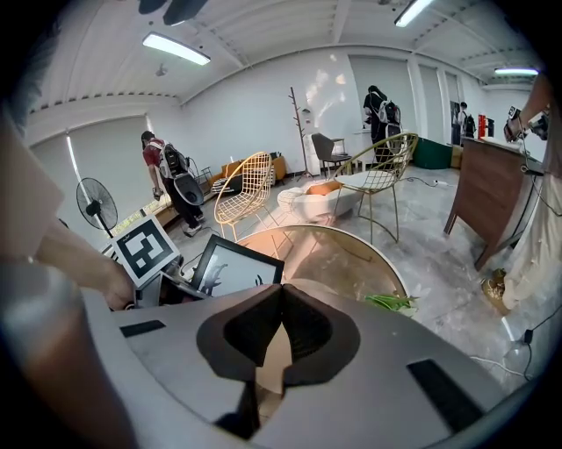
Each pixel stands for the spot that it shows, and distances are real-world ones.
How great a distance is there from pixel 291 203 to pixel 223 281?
3.313 ft

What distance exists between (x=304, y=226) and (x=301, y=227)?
1.2 cm

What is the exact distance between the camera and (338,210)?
3.337 feet

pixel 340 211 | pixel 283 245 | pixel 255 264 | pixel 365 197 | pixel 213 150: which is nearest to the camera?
pixel 255 264

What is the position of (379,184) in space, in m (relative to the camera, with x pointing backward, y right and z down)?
(-0.642, 0.550, -0.193)

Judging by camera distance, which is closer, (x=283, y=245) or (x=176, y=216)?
(x=283, y=245)

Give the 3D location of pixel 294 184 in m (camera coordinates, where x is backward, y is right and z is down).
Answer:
(-2.501, 0.235, -0.657)

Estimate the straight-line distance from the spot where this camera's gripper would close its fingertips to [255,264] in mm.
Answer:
107

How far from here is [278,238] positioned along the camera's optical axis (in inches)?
22.05

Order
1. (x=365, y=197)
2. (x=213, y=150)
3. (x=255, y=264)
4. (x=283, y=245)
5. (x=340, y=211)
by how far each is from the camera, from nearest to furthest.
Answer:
(x=255, y=264), (x=283, y=245), (x=340, y=211), (x=365, y=197), (x=213, y=150)

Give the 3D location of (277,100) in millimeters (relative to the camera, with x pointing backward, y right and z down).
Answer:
(-2255, -93, -2498)

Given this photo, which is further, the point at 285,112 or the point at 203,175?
the point at 203,175

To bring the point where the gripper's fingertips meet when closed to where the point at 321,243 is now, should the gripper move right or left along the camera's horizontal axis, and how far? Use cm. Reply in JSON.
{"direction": "right", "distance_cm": 15.1}

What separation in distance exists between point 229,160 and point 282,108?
70.23 inches

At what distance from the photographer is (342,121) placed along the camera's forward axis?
2.217 metres

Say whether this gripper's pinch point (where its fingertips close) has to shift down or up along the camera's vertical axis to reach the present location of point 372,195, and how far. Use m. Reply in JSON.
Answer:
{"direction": "up", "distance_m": 0.327}

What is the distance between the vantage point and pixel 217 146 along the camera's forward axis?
299.5cm

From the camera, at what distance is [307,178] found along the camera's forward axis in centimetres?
266.1

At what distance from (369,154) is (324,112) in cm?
122.9

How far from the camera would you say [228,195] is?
120.34 inches

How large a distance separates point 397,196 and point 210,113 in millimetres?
4127

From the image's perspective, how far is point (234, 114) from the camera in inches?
99.57

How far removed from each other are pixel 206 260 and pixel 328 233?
1.251ft

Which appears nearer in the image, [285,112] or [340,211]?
[340,211]

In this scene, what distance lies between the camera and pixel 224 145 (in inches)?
116.43

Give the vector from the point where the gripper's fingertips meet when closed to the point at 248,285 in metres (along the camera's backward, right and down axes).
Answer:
(-0.085, -0.045, 0.051)

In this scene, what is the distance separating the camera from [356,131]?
2198mm
